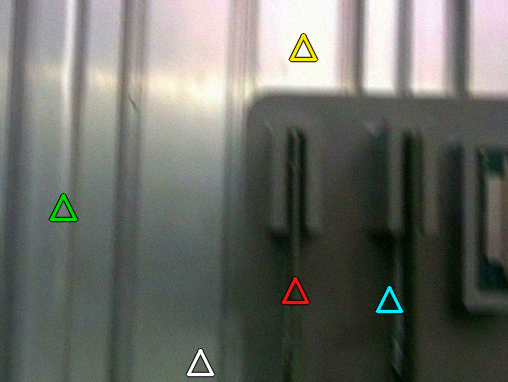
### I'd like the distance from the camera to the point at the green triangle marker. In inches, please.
7.6

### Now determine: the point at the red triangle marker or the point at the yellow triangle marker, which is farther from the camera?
point at the yellow triangle marker

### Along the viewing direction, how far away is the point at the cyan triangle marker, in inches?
7.1

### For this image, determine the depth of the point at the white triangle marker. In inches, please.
7.4

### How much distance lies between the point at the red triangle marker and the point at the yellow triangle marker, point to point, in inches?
3.5

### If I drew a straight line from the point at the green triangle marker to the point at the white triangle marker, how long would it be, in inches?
2.9

